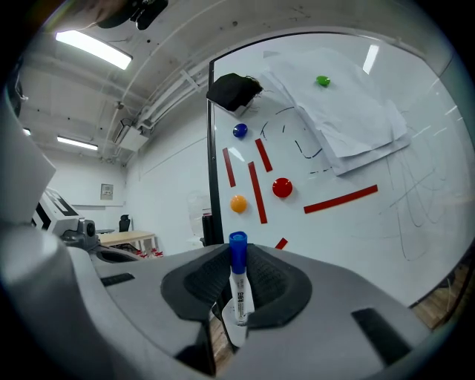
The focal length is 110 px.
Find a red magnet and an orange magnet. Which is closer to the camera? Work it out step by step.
Red magnet: pixel (283, 188), depth ~ 15.9 cm
Orange magnet: pixel (238, 203), depth ~ 18.4 cm
Comparison: 15.9 < 18.4
Closer: red magnet
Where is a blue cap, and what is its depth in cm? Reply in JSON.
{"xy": [238, 239], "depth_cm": 10.1}
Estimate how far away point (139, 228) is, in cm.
226.8
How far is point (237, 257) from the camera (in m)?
0.100
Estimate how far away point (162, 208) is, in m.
1.789
